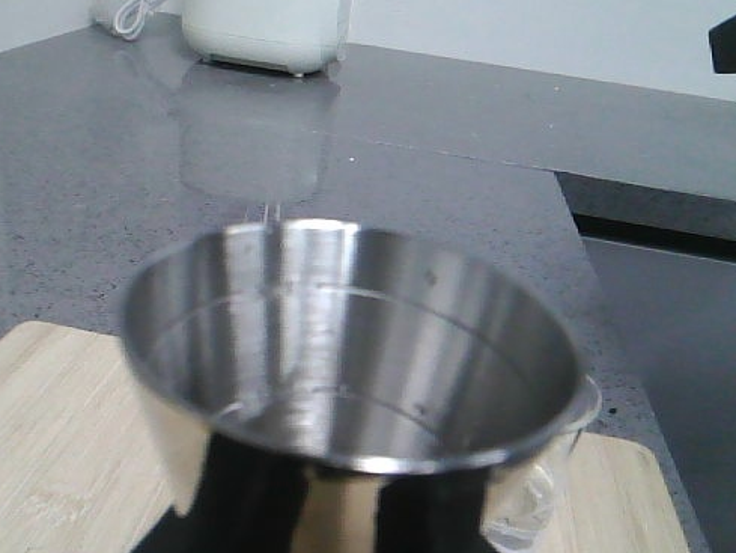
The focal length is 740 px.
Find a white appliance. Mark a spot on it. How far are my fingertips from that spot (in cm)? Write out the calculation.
Where the fingertips would meet: at (311, 518), depth ≈ 11.6 cm
White appliance: at (268, 21), depth ≈ 90.5 cm
Forward = object depth − fingertip depth = 90.5 − 11.6 = 78.9 cm
Right of the fingertips ≈ -5.5 cm
Down from the fingertips ≈ -37.9 cm
Straight-line distance = √(forward² + right² + down²) = √(78.9² + (-5.5)² + (-37.9)²) = 87.7 cm
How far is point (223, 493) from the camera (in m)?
0.07
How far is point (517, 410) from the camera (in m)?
0.09
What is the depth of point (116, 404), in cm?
29.1
